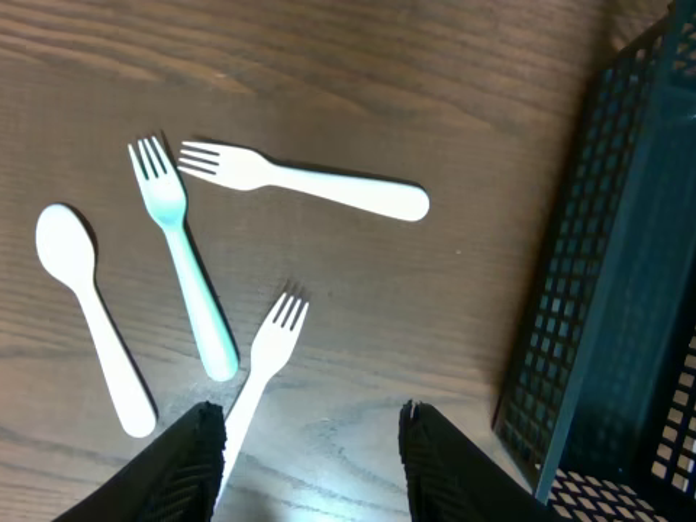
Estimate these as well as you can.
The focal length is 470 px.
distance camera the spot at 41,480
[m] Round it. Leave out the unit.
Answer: 0.29
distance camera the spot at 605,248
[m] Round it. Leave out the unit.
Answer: 0.25
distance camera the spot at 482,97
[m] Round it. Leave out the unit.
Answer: 0.32
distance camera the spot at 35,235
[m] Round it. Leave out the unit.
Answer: 0.28
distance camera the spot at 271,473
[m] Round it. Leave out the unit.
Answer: 0.31
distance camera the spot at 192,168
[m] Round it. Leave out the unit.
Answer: 0.30
